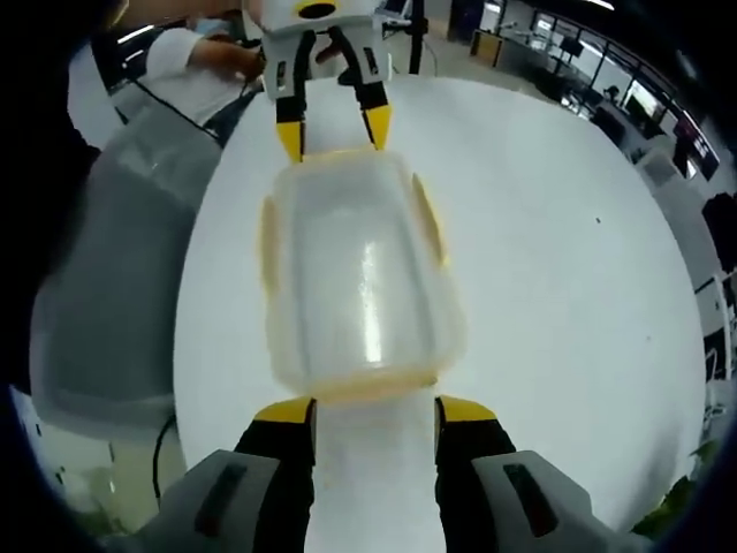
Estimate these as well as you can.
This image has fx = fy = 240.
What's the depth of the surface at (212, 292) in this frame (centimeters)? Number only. 21.2
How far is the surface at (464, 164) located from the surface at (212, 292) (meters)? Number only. 0.340
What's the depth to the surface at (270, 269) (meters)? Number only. 0.222
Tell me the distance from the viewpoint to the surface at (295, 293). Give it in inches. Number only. 8.3
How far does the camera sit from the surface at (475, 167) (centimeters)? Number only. 28.1
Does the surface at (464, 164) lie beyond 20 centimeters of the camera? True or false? True
